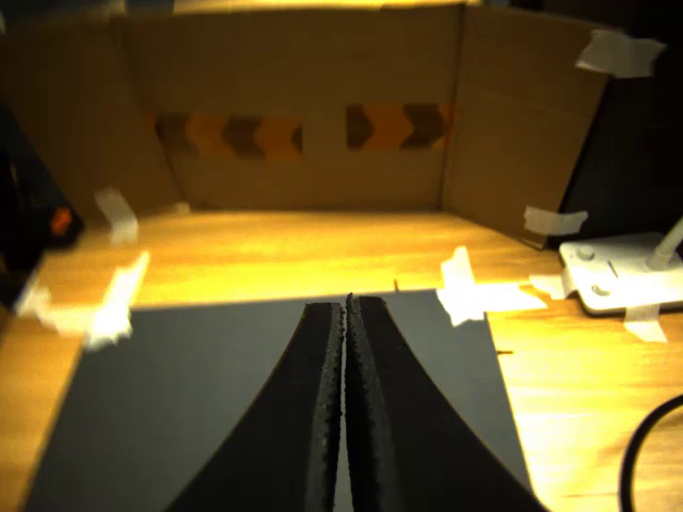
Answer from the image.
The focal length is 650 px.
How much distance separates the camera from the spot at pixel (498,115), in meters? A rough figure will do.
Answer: 0.41 meters
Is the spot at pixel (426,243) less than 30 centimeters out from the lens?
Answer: no
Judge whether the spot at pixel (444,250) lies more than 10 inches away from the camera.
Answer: yes
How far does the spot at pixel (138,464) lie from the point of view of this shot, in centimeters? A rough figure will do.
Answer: 38 centimeters
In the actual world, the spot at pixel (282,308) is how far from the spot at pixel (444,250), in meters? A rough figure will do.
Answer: 0.13 meters
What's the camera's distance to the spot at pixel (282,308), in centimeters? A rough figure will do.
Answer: 44 centimeters
